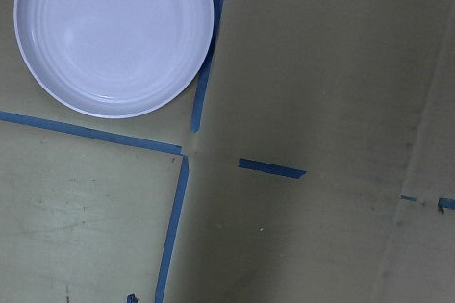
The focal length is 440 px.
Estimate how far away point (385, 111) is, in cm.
47.6
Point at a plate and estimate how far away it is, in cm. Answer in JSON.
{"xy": [113, 20], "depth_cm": 46.3}
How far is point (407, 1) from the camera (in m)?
0.459
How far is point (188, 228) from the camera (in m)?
0.498
